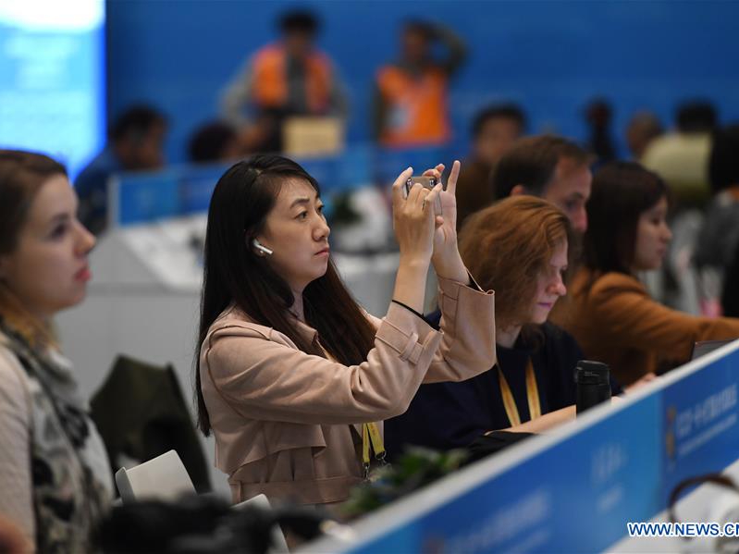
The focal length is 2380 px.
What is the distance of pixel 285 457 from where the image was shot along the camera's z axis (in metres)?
4.47

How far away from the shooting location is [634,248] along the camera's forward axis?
21.2 ft

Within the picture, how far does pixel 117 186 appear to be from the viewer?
10.9 metres

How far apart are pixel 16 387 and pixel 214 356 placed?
1.17 meters

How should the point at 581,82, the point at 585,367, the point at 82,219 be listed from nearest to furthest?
the point at 585,367, the point at 82,219, the point at 581,82

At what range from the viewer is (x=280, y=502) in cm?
443

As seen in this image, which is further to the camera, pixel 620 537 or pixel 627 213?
pixel 627 213

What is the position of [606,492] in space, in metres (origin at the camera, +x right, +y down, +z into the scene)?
(0.36, 0.33, 3.61)

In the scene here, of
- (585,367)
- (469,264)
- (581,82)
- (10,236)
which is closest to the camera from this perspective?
(10,236)

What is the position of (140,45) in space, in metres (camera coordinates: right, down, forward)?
(-2.18, -2.20, 22.63)

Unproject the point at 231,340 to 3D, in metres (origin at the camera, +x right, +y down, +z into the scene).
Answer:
(-0.25, 0.12, 4.34)

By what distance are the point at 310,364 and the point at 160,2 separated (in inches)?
727

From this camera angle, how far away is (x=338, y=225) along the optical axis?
12.5 metres

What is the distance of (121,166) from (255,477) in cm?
943

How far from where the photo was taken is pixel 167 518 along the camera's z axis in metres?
2.78

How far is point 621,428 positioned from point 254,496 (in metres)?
1.05

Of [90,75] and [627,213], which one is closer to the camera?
[627,213]

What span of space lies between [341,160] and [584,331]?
8.29m

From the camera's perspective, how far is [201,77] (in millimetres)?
22601

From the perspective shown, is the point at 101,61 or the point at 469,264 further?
the point at 101,61

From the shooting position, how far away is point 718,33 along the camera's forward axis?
19.3 metres

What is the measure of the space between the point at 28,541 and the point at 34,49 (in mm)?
15140

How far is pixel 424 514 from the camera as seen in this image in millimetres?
2680
